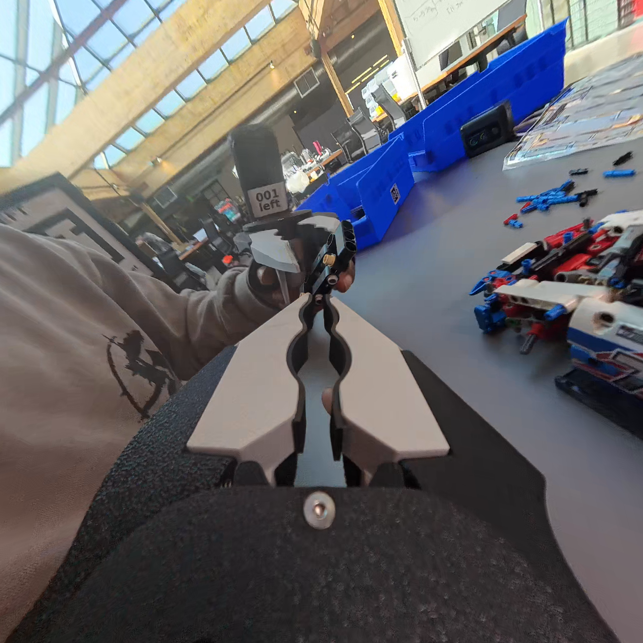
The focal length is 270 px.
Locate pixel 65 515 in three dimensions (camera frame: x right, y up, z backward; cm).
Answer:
(-15.4, -11.7, -16.2)

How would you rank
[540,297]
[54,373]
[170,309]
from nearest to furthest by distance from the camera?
[540,297] → [54,373] → [170,309]

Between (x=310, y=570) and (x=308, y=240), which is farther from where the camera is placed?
(x=308, y=240)

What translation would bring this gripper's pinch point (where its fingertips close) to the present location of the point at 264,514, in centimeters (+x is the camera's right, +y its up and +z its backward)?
(-1.0, -4.9, 10.4)

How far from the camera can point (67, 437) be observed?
189 mm

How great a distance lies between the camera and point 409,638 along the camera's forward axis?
3.7cm

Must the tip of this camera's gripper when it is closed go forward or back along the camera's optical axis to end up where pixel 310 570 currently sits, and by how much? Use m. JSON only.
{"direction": "back", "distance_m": 0.110}

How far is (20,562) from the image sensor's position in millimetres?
138

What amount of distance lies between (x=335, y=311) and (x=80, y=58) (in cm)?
707.7

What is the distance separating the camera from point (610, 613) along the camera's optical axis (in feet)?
0.30

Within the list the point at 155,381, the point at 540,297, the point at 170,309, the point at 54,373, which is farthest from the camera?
the point at 170,309

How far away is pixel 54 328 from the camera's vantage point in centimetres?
24.1

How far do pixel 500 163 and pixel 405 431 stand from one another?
1.715ft

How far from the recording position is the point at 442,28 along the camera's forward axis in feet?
7.13

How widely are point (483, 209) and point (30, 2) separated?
267.50 inches

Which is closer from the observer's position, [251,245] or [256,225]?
[251,245]

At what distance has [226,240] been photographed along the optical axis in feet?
15.36

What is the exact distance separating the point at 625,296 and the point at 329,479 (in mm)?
189

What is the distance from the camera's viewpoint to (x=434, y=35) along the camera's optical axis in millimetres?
2200

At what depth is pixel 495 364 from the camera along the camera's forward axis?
182 millimetres

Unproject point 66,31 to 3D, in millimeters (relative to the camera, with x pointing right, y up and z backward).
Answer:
(-3760, 4274, -3982)

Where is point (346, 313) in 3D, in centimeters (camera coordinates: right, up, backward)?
(1.1, 0.3, -11.5)

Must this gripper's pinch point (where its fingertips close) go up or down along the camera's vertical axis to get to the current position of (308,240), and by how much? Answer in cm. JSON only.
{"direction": "up", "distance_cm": 5.7}

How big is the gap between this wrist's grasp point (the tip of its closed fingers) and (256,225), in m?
0.14

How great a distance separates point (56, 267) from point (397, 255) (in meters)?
0.40

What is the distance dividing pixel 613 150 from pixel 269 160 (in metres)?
0.36

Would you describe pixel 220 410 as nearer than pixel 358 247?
Yes
